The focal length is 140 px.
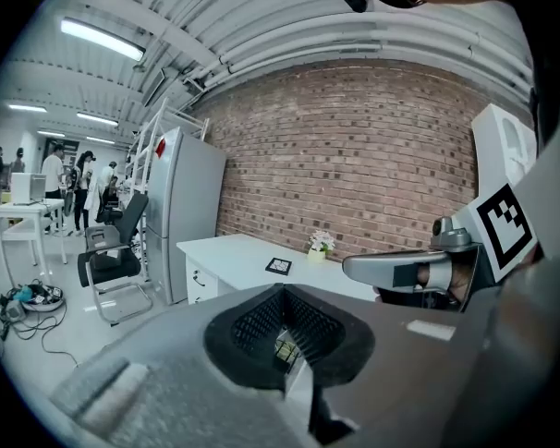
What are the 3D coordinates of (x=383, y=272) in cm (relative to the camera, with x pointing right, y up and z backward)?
(9.2, -4.4, -10.4)

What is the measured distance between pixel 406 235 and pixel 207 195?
61.30 inches

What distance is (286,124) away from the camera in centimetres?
101.1

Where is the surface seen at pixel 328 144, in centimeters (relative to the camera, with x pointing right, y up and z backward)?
(34.8, 56.7, -88.0)

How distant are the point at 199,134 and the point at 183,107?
101.4 centimetres

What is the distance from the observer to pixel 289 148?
1014 mm

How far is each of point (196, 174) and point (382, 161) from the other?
1378 millimetres

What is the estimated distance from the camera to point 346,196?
0.859m

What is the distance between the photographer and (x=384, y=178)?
0.740 m

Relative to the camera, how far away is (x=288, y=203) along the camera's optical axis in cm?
104.6

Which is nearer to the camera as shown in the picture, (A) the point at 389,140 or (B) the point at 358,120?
(A) the point at 389,140

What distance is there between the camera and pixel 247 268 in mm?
643

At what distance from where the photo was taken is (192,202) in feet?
3.420

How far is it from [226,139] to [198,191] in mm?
701

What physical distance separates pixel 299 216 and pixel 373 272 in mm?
912

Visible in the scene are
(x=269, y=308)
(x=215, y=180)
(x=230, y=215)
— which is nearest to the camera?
(x=269, y=308)

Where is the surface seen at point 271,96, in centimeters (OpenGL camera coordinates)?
(-8.8, 123.7, -105.5)

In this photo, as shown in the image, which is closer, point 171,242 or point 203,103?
point 171,242

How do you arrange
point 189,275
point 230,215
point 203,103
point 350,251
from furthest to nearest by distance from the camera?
point 203,103 → point 230,215 → point 350,251 → point 189,275

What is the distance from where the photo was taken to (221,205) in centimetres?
137.8

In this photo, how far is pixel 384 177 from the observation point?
0.739 m

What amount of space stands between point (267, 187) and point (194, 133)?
1390 millimetres

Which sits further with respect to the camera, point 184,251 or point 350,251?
point 350,251
